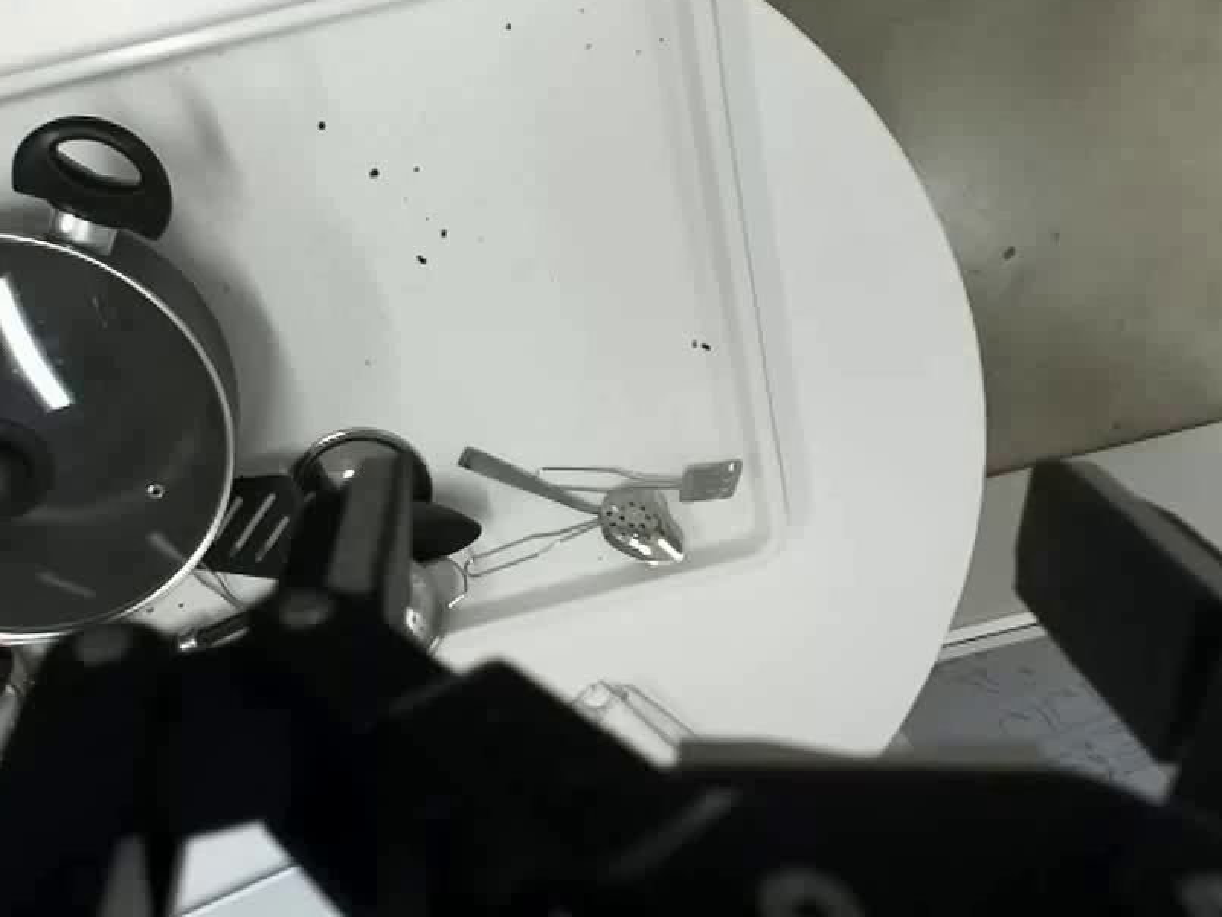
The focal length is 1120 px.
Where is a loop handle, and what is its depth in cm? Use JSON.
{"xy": [95, 171], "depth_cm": 62.1}
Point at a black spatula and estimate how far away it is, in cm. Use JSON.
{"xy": [261, 525], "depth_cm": 73.7}
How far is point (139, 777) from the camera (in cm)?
9.1
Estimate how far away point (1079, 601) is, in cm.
14.5
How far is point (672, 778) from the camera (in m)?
0.086
